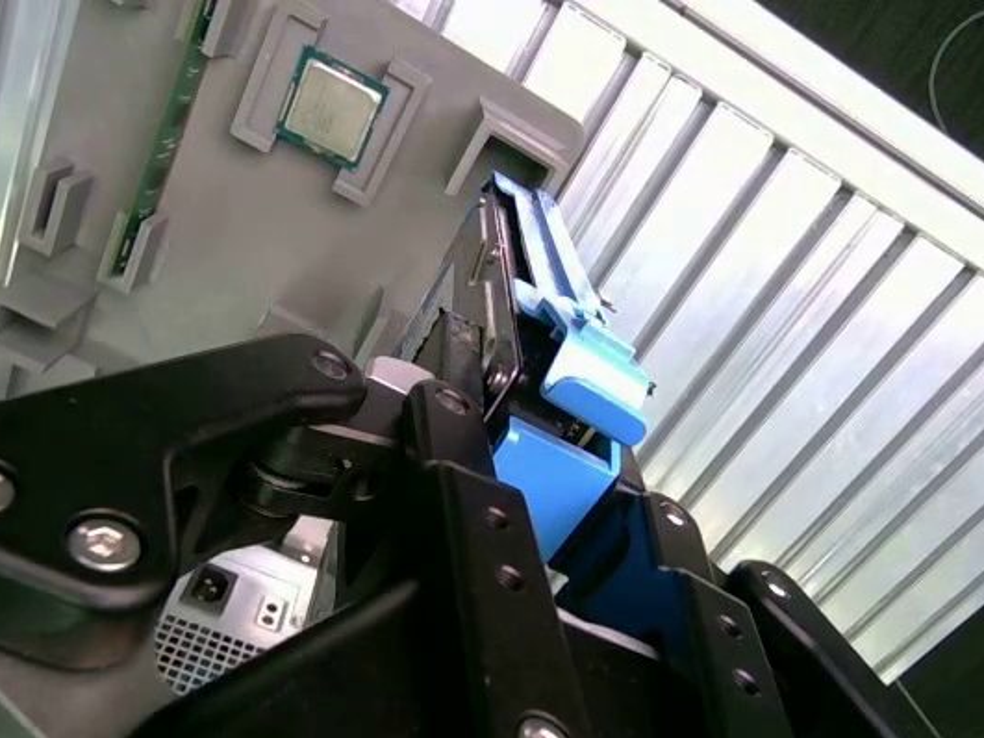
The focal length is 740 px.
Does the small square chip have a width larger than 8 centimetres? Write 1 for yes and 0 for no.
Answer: 0
